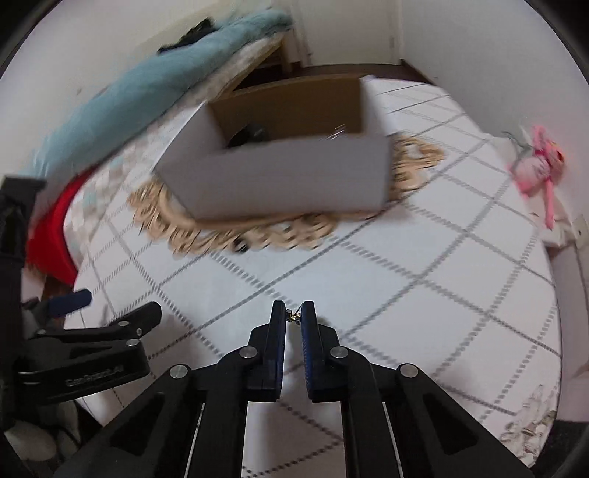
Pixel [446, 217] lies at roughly 15.3 centimeters from the camera.
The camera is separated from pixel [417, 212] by 16.1 centimeters.
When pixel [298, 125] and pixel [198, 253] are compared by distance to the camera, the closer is pixel [198, 253].
